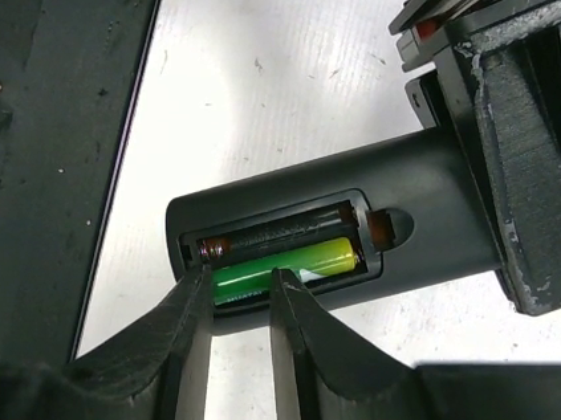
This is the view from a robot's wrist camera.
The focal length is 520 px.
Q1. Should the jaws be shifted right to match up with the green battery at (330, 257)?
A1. Yes.

